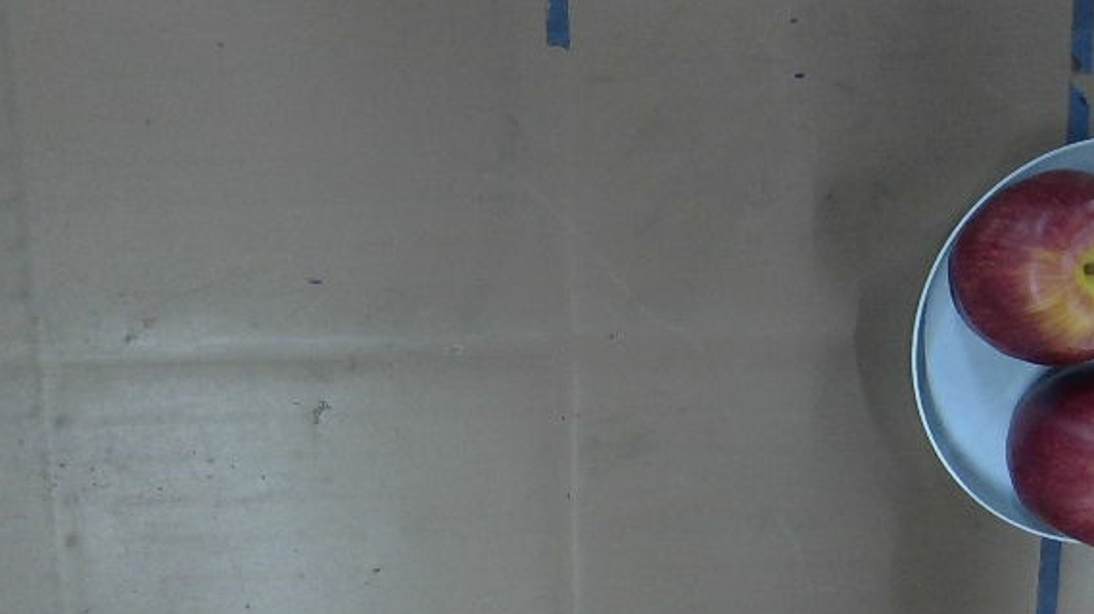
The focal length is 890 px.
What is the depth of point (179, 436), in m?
0.425
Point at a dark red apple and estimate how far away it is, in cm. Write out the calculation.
Pixel: (1041, 261)
Edges: (1041, 173), (1041, 363)
Span in the image = 363 − 173 = 190 px
Actual span ≈ 7.5 cm
Distance = focal length × actual span ÷ span in the image = 890 × 7.5 ÷ 190 = 35.1 cm
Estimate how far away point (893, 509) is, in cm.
42.6
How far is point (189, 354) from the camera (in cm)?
41.8
